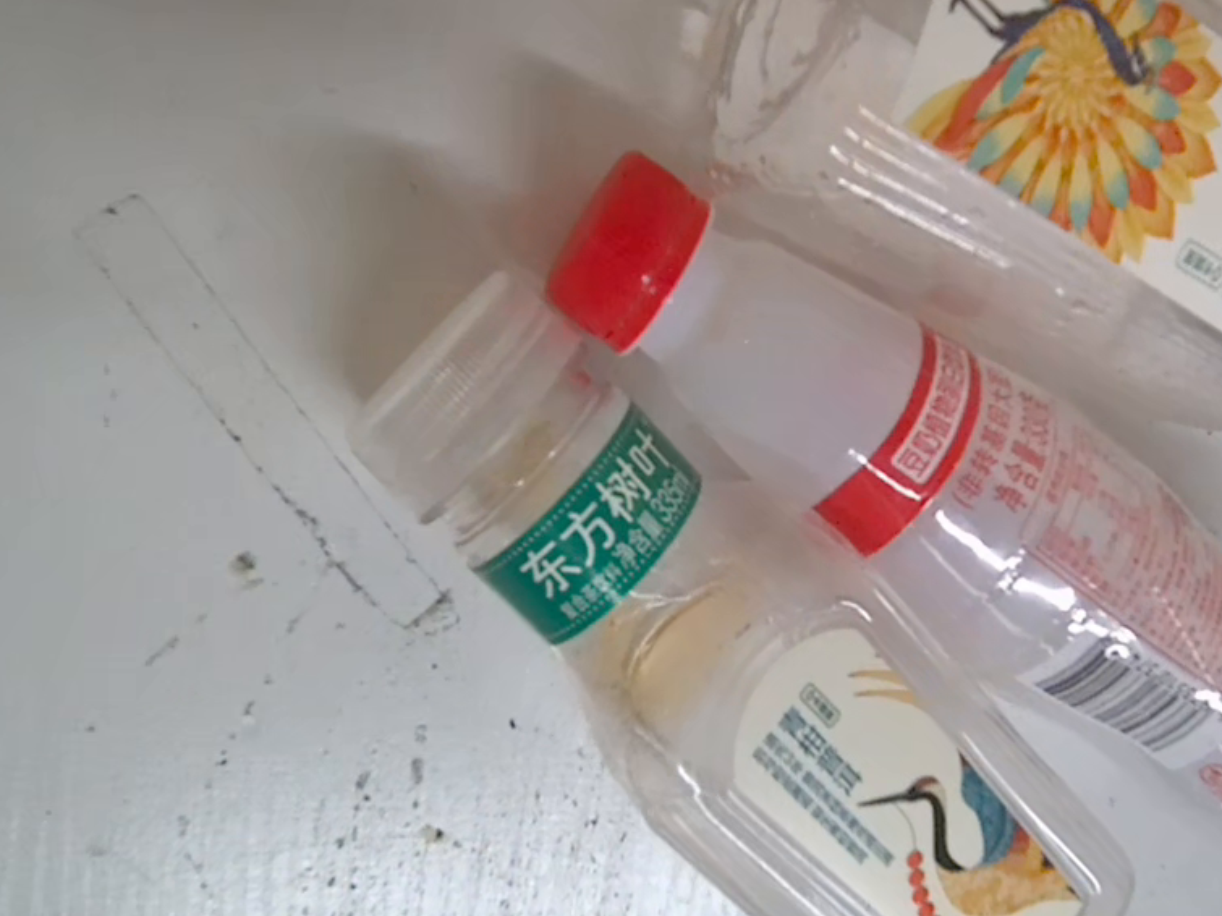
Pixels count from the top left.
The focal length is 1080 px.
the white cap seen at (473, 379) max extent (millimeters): 38
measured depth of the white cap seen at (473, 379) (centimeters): 17.1
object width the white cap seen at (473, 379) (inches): 0.7
